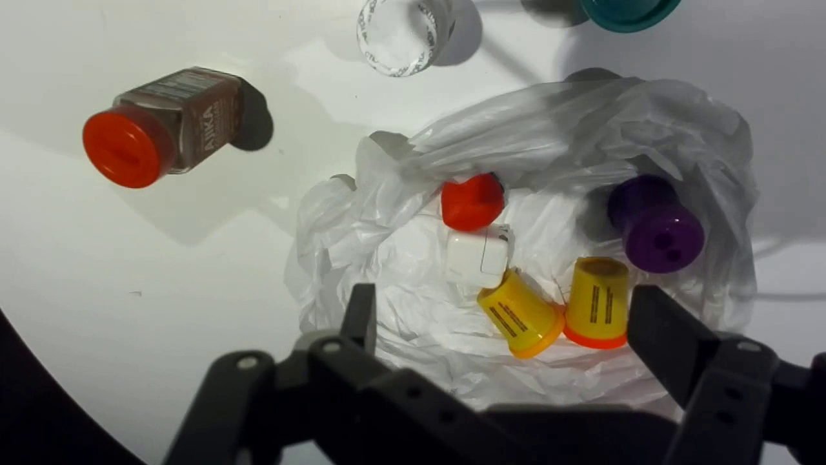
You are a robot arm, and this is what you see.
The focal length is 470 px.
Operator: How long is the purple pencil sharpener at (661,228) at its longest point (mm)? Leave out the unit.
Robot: 67
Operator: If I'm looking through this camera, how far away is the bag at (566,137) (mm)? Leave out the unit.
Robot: 277
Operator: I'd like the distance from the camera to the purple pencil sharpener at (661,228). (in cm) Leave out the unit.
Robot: 28.7
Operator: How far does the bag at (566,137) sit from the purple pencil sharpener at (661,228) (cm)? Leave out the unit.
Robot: 8.1
